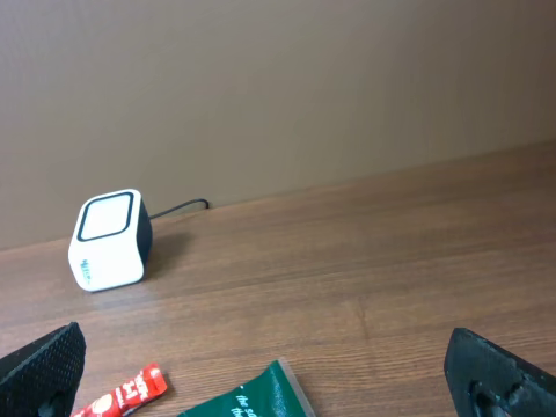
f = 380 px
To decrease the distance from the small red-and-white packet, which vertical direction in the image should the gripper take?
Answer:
down
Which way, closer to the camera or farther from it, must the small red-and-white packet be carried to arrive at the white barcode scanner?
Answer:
farther
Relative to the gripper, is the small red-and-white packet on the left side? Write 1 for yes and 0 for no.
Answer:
1
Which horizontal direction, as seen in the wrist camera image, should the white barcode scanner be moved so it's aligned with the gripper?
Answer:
right
